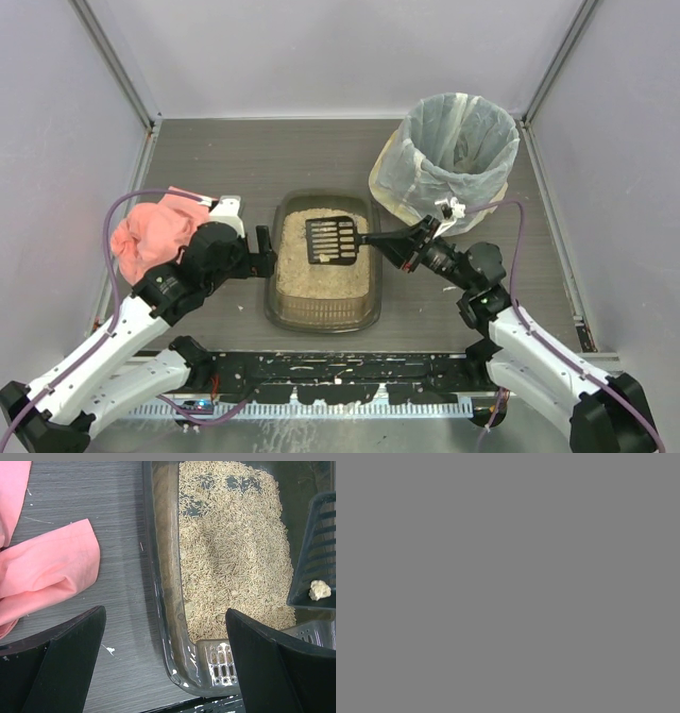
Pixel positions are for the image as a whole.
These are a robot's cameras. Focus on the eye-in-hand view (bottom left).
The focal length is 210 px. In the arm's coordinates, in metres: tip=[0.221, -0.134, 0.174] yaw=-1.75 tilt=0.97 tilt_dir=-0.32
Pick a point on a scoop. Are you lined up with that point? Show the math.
Scoop: pixel (315, 555)
Spot straight below the gripper: (143, 606)
Offset right in the picture ≈ 0.114 m
Offset up in the picture ≈ 0.044 m
Picture right, in the arm's axes = (cos(yaw), sin(yaw)) = (cos(-1.75), sin(-1.75)) = (-0.178, -0.984)
Picture up, in the arm's axes = (-sin(yaw), cos(yaw)) = (0.984, -0.178)
Move = offset right × picture right + offset up × picture up = 0.114 × (-0.178, -0.984) + 0.044 × (0.984, -0.178) = (0.023, -0.120) m
Target = tip + move = (0.221, -0.134) + (0.023, -0.120) = (0.244, -0.254) m
Distance to move = √(0.023² + (-0.120)²) = 0.122 m
Lined up (within 0.02 m)? 0.122 ≥ 0.02, so no
